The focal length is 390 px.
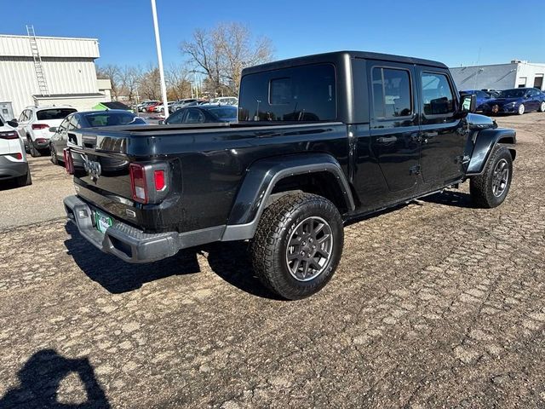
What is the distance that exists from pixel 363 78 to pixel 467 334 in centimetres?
229

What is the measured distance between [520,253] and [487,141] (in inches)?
73.2

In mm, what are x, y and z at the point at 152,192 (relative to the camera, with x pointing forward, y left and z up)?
(2490, 759, 78)

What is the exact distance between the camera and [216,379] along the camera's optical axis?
2.35 m

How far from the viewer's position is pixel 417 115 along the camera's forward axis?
4227 millimetres

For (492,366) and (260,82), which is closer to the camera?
(492,366)

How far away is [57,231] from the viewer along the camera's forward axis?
17.0 feet

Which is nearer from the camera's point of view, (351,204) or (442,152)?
(351,204)

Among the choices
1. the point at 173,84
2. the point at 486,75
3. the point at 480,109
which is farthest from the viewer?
the point at 173,84

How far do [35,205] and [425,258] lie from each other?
6.11m

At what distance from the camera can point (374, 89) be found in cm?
374

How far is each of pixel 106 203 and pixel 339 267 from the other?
2184mm

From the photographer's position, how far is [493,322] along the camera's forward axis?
2834 mm

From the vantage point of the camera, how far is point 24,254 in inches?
174

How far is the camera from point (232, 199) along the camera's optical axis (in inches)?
113

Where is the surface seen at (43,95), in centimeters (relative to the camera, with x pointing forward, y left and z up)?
(2800, 1630, 774)

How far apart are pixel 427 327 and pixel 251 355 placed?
127 centimetres

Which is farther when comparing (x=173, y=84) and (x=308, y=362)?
(x=173, y=84)

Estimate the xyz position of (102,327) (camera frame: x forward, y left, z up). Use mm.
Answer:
(2941, 1272, -921)

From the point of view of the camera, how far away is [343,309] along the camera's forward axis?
308 cm

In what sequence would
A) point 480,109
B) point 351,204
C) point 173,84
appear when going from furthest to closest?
point 173,84
point 480,109
point 351,204

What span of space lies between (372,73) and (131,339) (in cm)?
307

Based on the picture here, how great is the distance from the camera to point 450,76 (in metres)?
4.86
